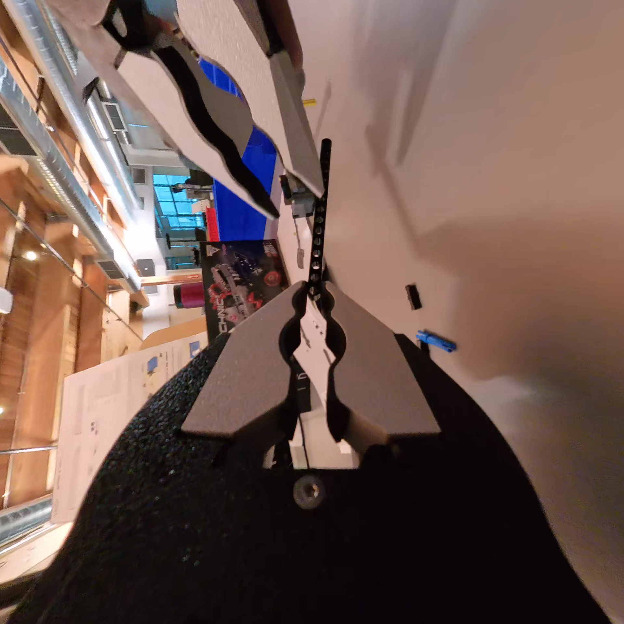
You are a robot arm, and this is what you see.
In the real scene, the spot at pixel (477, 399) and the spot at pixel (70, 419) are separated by 757mm, point to point.
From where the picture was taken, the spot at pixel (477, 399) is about 131mm away.
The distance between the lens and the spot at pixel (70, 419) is 557mm.
